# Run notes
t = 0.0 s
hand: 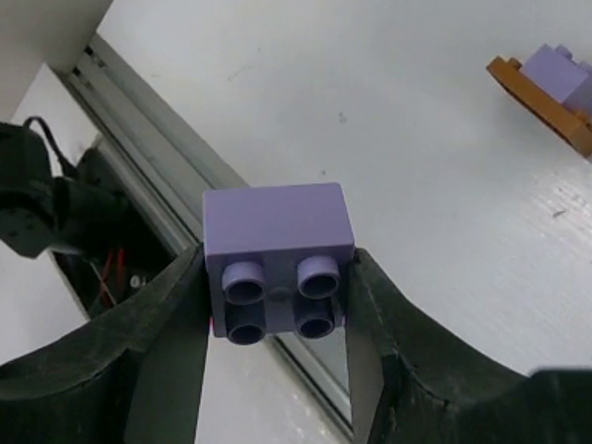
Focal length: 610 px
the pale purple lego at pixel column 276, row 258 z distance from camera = 130 mm.
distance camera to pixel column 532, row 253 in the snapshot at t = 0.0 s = 317 mm.
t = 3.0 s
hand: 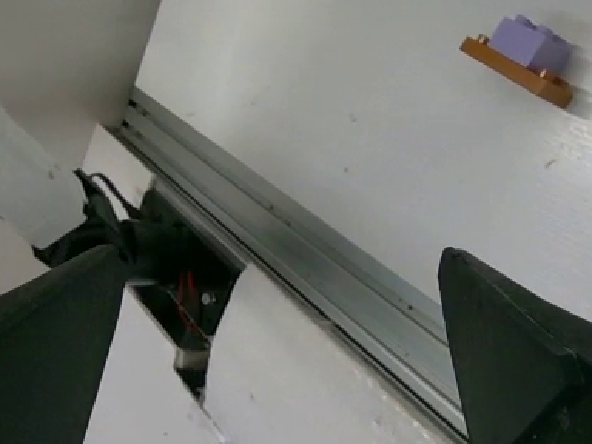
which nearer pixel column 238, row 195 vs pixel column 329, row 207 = Pixel column 329, row 207.
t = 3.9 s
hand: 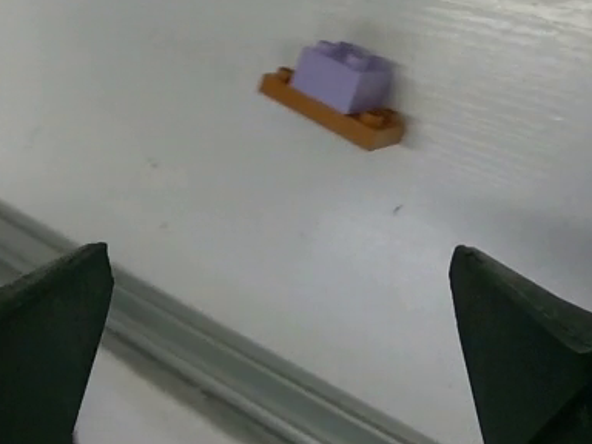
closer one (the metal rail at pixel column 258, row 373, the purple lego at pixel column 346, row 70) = The purple lego.
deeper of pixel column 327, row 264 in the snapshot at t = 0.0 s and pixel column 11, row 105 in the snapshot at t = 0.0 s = Pixel column 11, row 105 in the snapshot at t = 0.0 s.
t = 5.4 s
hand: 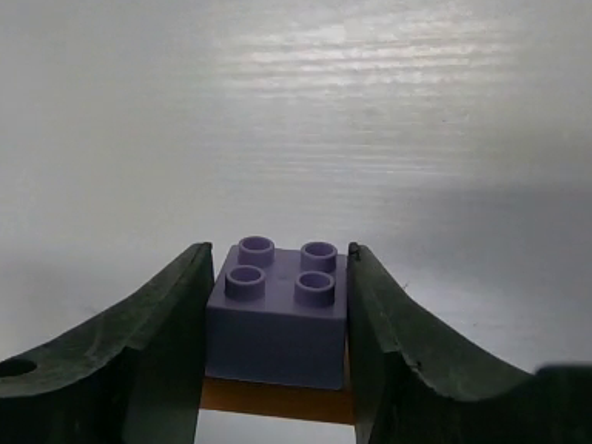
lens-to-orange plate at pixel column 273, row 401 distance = 141 mm.
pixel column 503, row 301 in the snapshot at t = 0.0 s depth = 321 mm.
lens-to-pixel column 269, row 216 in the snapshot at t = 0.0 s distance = 133 mm.
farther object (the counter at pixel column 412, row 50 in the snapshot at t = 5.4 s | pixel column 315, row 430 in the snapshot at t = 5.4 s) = Pixel column 315, row 430 in the snapshot at t = 5.4 s.
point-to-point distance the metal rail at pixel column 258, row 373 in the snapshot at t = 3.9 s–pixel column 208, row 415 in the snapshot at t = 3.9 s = 56 mm.
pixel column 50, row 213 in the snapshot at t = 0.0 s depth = 454 mm.
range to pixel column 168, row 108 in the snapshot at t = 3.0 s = 690 mm.
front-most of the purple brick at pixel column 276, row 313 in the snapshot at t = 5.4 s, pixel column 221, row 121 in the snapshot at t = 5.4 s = The purple brick at pixel column 276, row 313 in the snapshot at t = 5.4 s.
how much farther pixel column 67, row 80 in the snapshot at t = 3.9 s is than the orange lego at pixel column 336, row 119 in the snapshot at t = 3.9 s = 146 mm.
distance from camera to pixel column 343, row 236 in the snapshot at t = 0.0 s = 131 mm.
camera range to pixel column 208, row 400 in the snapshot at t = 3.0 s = 565 mm.
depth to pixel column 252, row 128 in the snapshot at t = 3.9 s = 328 mm.
